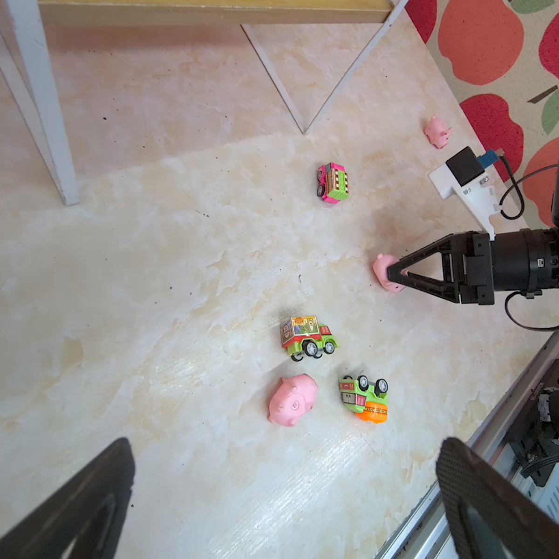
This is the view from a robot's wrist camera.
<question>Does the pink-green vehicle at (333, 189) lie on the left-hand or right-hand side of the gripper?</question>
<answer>right</answer>
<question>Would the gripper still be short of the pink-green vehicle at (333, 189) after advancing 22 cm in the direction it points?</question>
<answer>yep</answer>
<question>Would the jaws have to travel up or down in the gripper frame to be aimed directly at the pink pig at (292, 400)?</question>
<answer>down</answer>
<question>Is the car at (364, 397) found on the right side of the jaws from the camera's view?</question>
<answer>yep</answer>
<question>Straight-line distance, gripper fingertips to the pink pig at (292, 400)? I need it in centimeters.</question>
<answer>approximately 18.7 cm</answer>
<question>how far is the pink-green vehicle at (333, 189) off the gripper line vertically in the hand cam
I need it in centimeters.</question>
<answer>0.5 cm up</answer>
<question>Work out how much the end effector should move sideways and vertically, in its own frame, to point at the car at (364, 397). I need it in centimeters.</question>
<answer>7.8 cm right / 15.2 cm down</answer>
